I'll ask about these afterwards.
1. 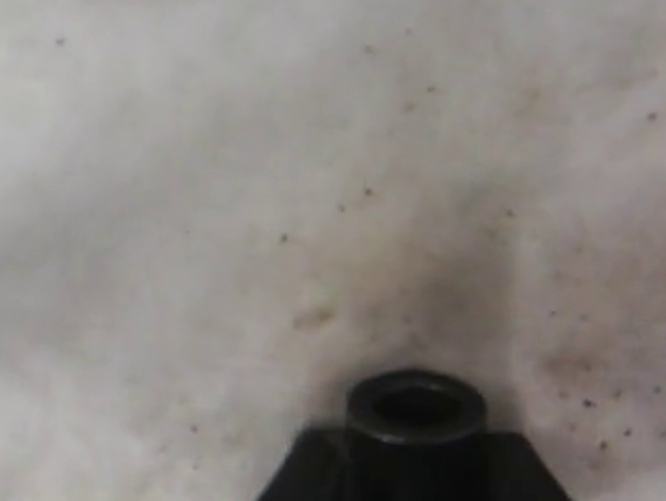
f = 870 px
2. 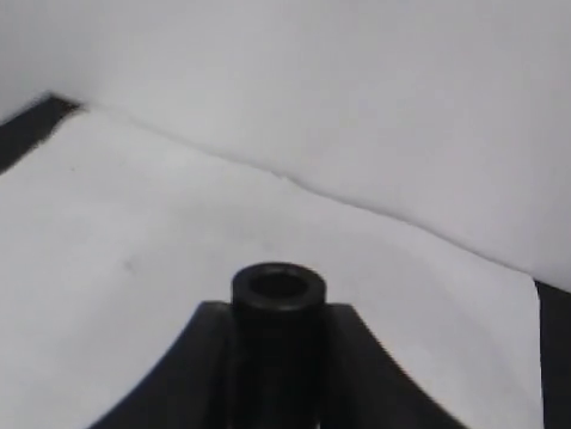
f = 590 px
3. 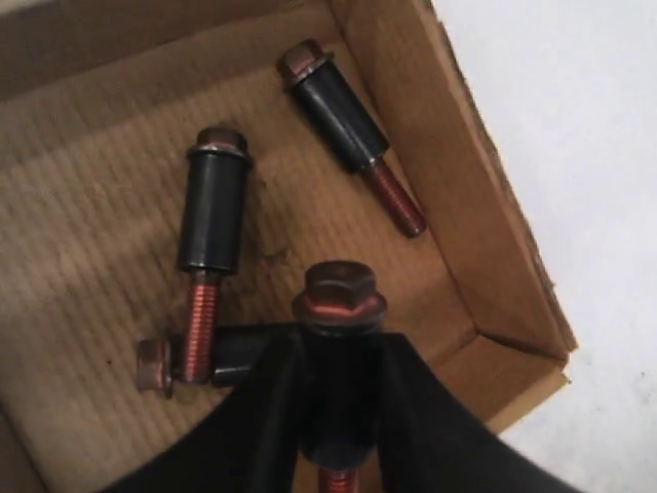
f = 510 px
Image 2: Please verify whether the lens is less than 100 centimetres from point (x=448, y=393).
Yes.
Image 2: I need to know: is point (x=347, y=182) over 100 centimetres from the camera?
No.
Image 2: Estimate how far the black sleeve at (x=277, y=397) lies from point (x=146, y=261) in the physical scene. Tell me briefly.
Estimated: 48.3 centimetres.
